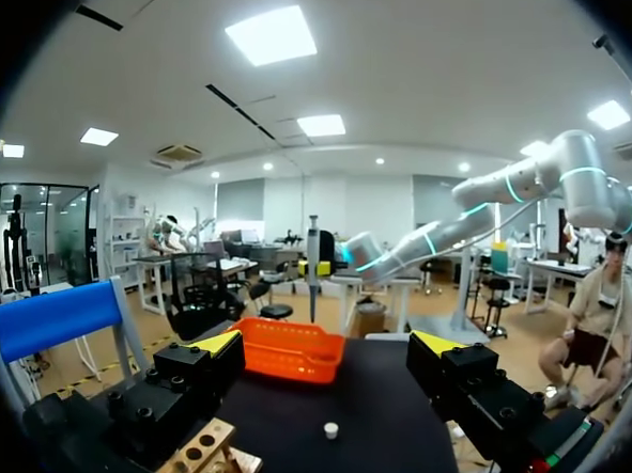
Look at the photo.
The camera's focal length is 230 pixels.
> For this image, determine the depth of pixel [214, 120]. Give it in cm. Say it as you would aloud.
Two hundred fifty-eight centimetres
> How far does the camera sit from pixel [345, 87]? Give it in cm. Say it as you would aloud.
Two hundred two centimetres
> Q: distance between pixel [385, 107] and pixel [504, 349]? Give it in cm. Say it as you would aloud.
Three hundred three centimetres
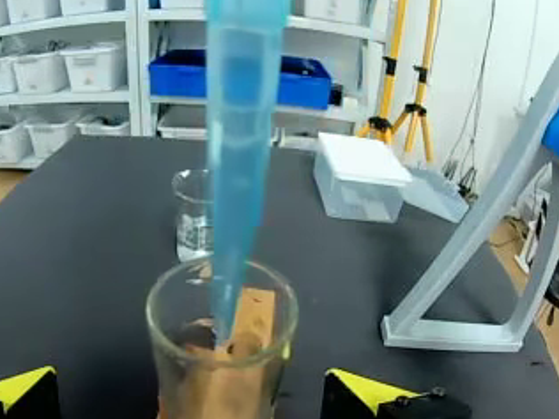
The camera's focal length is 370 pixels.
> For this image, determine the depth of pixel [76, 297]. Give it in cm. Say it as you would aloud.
Twenty-nine centimetres
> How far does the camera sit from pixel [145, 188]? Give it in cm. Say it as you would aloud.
Forty-eight centimetres
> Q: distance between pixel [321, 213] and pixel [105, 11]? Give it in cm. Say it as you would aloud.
One hundred sixty-seven centimetres
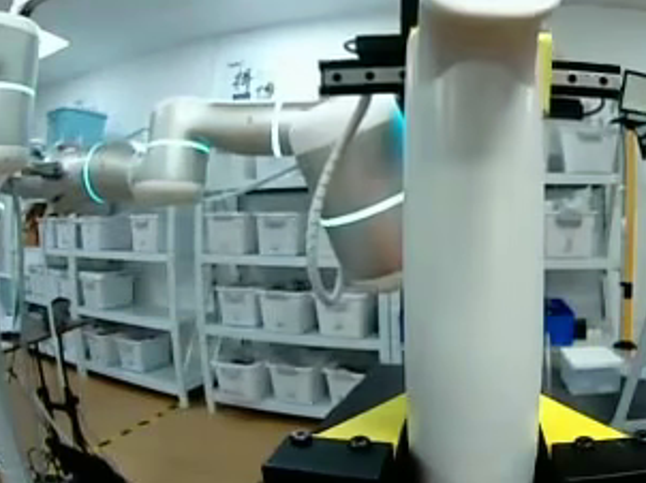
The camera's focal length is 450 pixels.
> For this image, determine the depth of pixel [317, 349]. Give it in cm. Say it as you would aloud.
Two hundred eighty centimetres
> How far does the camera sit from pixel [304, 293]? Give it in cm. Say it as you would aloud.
Two hundred forty-two centimetres
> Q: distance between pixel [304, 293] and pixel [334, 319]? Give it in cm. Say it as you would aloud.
Twenty-one centimetres
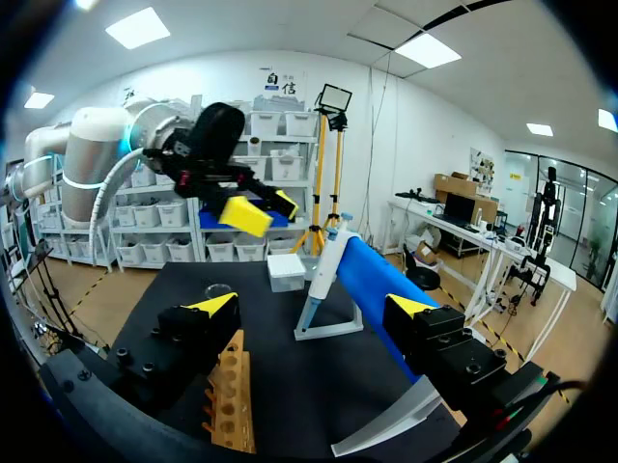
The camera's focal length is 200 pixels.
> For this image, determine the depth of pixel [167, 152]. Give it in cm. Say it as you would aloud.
Nineteen centimetres
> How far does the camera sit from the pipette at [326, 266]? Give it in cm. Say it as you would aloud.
Thirty-one centimetres
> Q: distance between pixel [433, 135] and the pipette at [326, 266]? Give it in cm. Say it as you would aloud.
Three hundred thirty-eight centimetres
